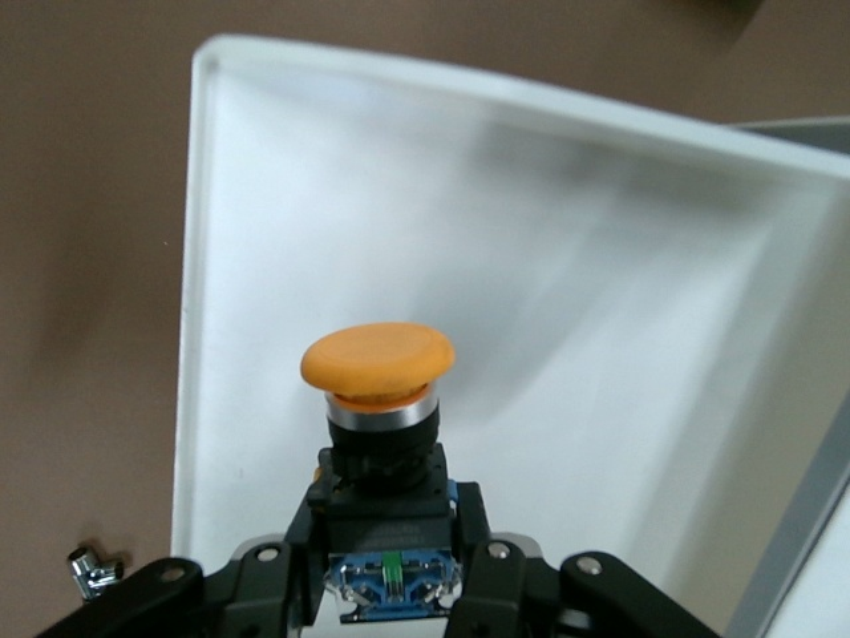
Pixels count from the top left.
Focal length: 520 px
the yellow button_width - 0.04 meters.
